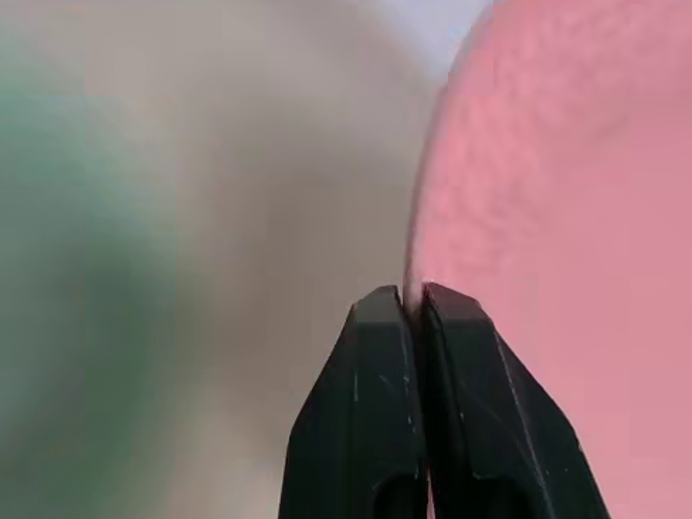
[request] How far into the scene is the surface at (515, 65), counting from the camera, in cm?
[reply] 12.4cm
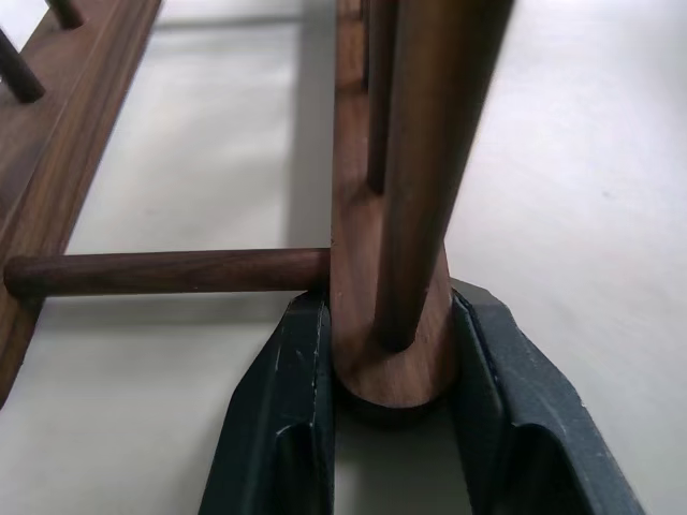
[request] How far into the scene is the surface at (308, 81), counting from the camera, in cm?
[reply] 15.4cm
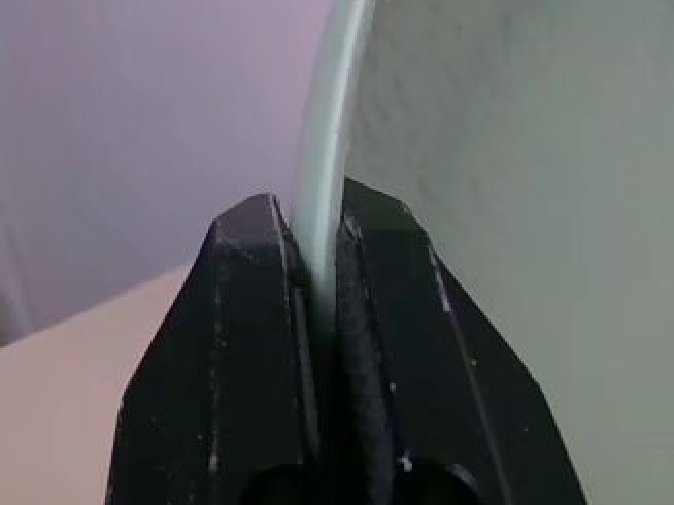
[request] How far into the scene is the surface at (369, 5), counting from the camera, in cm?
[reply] 8.3cm
